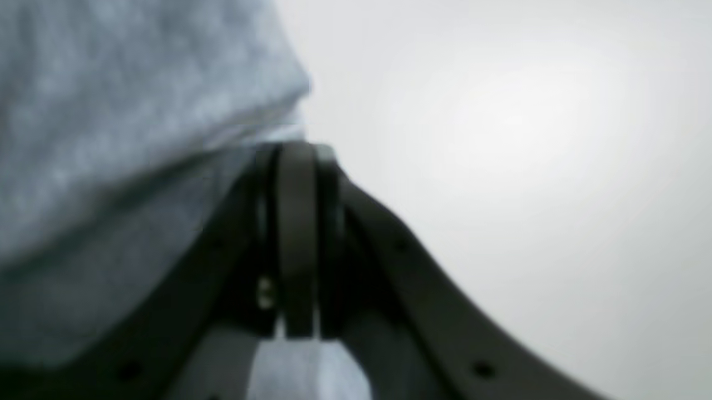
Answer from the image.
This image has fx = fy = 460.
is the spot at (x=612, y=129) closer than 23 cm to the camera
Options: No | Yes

Yes

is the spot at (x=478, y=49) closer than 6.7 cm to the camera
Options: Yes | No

No

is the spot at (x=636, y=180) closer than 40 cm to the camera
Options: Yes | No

Yes

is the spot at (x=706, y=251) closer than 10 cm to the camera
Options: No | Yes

No

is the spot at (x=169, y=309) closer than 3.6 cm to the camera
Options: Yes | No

No

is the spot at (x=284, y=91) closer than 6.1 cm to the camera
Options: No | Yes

No

